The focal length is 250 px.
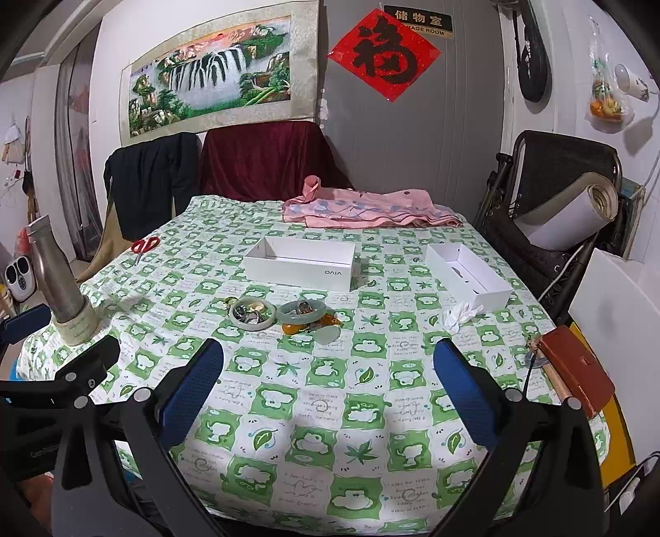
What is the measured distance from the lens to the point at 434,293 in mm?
416

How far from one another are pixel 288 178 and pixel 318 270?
0.528m

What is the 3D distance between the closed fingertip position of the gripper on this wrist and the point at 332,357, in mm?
183

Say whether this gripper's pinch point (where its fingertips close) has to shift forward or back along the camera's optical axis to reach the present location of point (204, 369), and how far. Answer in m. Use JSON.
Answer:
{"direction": "back", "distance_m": 0.043}

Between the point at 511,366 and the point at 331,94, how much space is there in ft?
3.408

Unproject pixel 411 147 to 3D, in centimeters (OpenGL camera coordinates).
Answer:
(33.4, 49.3, -89.4)

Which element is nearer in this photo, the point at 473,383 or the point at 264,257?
the point at 473,383

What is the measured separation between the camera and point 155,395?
62 mm

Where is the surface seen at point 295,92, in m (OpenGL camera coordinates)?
(-0.129, 0.699, -0.812)

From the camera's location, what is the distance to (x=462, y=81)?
2.295 ft

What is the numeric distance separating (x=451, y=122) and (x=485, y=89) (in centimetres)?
24.2

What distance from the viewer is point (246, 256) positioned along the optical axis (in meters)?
0.435

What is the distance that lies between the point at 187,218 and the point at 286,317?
630 millimetres

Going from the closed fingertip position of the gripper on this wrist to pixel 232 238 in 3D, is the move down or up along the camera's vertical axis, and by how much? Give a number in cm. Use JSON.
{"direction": "up", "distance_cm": 11.6}

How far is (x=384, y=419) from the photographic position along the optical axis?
0.222m

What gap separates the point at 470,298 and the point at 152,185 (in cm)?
124.1

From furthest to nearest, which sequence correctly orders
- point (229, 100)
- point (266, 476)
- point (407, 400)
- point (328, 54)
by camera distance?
point (229, 100), point (328, 54), point (407, 400), point (266, 476)

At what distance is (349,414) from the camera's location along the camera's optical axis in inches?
9.03

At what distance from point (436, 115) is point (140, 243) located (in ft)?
3.696

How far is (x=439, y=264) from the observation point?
0.443 metres

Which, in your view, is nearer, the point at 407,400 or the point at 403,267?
the point at 407,400

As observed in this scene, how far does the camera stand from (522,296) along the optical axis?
398 mm

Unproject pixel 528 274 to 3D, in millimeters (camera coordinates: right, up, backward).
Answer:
(543, -9, -529)

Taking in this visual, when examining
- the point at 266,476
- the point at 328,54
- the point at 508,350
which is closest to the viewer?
the point at 266,476

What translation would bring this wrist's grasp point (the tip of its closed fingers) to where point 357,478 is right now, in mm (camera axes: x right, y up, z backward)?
(25, -147, -38)

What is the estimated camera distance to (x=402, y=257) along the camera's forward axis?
0.526m

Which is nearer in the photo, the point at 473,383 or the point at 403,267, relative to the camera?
the point at 473,383
